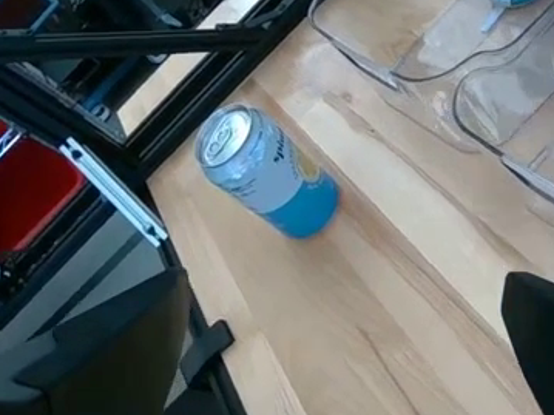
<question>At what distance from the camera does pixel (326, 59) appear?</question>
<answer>Looks like 53.8 cm.</answer>
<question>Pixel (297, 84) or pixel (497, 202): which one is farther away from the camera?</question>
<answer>Pixel (297, 84) is farther.</answer>
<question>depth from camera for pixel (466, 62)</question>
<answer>Approximately 42.4 cm.</answer>
